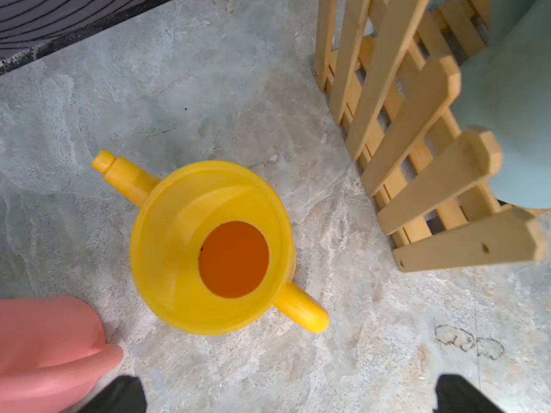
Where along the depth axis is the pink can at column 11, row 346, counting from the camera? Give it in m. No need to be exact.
0.19
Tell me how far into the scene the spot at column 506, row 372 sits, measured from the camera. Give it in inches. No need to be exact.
10
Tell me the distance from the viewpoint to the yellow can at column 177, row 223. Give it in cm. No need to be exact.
18
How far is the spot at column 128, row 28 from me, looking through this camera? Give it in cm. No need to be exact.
35
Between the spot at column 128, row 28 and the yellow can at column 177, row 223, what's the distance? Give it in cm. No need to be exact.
28
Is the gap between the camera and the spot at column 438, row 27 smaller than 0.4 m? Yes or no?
yes
